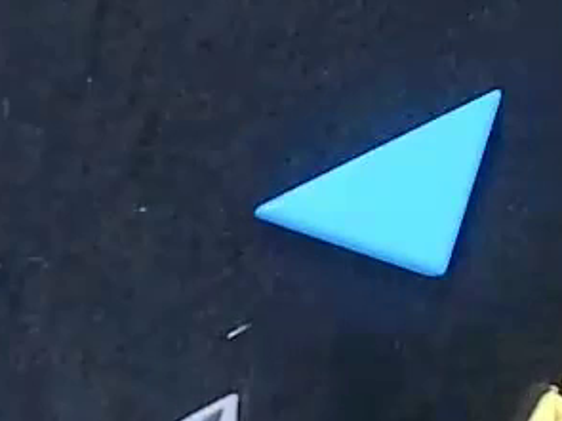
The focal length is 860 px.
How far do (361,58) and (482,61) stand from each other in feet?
0.07

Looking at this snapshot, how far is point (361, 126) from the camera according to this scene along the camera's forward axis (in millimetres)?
157

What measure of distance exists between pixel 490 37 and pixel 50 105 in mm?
80

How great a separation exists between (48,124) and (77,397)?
0.05 m

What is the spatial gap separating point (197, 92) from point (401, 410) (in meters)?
0.07

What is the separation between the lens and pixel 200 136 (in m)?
0.15

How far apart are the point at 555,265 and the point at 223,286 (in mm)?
60

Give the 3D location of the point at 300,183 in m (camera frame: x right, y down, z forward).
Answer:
(0.003, -0.005, 0.155)

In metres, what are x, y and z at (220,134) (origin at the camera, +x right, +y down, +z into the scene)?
(-0.011, -0.013, 0.156)

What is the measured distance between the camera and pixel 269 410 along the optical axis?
0.488 ft

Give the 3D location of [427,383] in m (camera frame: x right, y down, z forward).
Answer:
(0.026, 0.031, 0.151)

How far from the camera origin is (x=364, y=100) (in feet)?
0.52

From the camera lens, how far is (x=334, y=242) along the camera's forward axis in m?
0.15

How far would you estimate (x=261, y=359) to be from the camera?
0.15 metres

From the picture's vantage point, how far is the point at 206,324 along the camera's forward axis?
5.93 inches

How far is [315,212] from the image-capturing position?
15.0 centimetres

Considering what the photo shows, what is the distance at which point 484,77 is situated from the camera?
0.16 metres

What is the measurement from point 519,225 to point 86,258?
7.7cm
